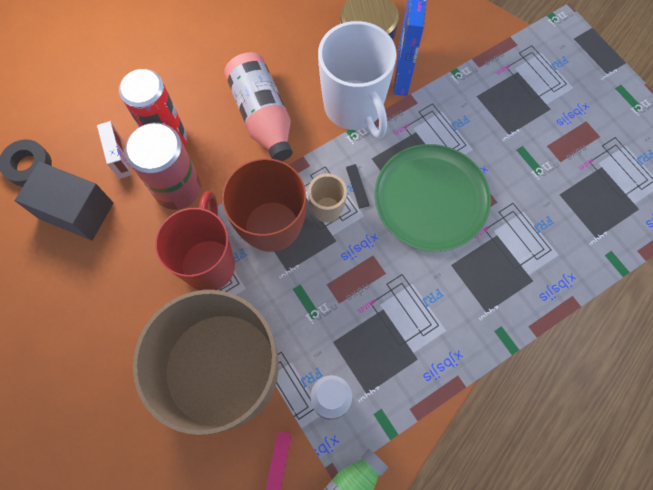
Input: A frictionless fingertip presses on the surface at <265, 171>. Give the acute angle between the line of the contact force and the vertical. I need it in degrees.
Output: 87 deg
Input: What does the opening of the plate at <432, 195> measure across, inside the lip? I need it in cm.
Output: 15 centimeters
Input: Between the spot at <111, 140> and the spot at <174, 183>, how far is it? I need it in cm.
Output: 13 centimeters
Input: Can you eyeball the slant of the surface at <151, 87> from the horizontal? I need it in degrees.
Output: 0 deg
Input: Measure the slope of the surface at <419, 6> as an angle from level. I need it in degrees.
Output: 0 deg
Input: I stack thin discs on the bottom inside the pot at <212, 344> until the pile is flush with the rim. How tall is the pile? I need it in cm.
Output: 10 centimeters
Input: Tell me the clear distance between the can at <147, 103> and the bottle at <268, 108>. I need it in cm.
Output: 8 centimeters
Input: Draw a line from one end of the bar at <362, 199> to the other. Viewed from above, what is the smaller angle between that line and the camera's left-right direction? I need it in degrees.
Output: 74 deg
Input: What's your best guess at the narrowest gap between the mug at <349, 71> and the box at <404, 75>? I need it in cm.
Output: 1 centimeter
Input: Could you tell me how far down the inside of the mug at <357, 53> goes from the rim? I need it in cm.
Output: 11 centimeters
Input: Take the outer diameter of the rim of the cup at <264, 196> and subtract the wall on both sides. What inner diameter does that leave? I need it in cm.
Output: 9 centimeters
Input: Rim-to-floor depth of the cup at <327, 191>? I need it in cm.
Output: 6 centimeters
